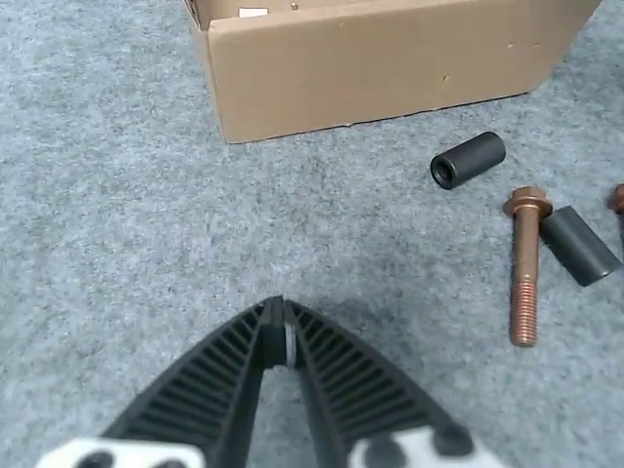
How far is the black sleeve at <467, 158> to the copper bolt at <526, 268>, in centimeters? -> 5.4
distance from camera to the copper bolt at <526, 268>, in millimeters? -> 183
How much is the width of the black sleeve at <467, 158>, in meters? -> 0.016
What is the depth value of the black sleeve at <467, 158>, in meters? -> 0.201
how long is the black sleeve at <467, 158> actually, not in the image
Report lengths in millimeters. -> 36
